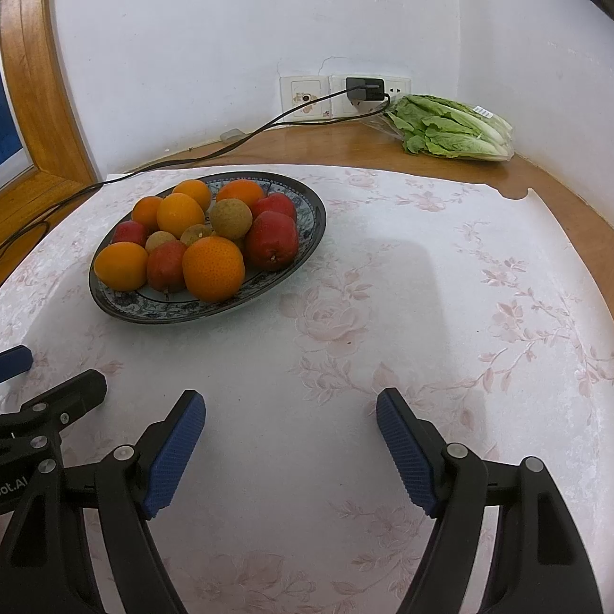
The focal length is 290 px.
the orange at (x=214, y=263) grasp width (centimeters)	3
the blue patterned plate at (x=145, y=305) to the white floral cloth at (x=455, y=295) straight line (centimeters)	19
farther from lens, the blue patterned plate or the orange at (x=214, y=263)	blue patterned plate
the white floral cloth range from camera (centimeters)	15
